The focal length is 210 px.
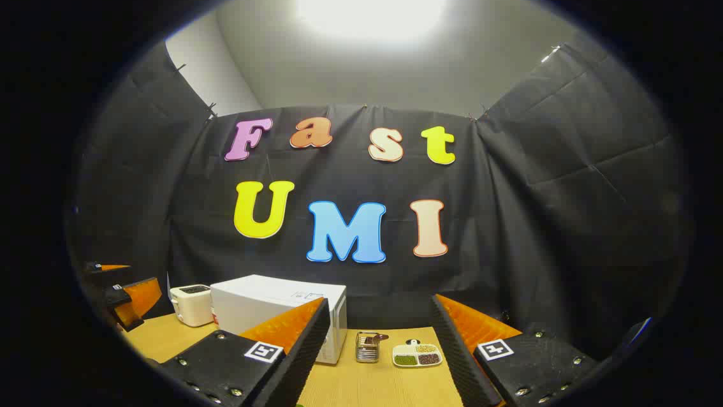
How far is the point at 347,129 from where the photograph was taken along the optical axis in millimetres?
1063

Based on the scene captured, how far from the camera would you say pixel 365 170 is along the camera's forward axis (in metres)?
0.992

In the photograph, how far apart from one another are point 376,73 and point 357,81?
0.242 m

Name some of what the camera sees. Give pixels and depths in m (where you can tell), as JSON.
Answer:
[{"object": "white microwave oven", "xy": [269, 305], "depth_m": 0.461}, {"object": "white divided dish", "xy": [417, 355], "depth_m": 0.483}, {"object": "silvery metal holder", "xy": [367, 348], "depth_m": 0.492}, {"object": "light wooden desk", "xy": [377, 388]}, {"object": "white toaster", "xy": [191, 303]}]

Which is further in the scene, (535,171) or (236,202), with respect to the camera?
(236,202)

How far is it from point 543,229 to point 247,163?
1.425 metres

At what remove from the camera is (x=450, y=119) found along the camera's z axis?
110.3 cm

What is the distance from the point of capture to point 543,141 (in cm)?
53.6

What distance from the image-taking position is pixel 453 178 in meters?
0.973

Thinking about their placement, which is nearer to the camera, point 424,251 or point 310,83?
point 424,251

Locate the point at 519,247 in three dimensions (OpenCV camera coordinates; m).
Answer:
(0.645, 0.196, 0.636)

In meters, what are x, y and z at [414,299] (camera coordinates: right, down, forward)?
(0.233, 0.489, 0.800)

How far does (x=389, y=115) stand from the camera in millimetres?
1108

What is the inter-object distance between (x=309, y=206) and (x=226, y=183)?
512mm

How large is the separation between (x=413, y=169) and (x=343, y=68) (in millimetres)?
1670

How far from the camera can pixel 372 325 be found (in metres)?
0.766

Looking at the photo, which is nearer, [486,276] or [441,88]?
[486,276]

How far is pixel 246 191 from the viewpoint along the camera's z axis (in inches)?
36.49
